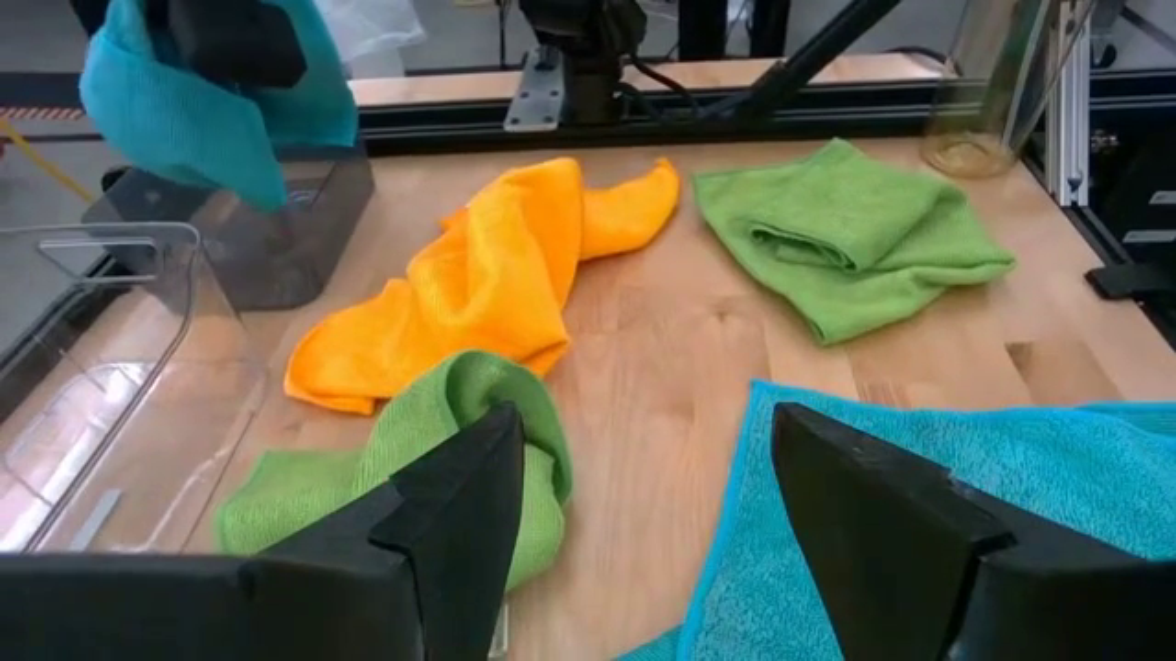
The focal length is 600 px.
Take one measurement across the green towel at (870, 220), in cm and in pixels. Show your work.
Real size ≈ 16.5 cm
Opposite edges: (743, 267), (955, 189)
Size in pixels = √((955 − 743)² + (267 − 189)²) = 226 px
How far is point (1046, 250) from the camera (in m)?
0.411
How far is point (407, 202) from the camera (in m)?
0.518
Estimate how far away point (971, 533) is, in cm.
6.0
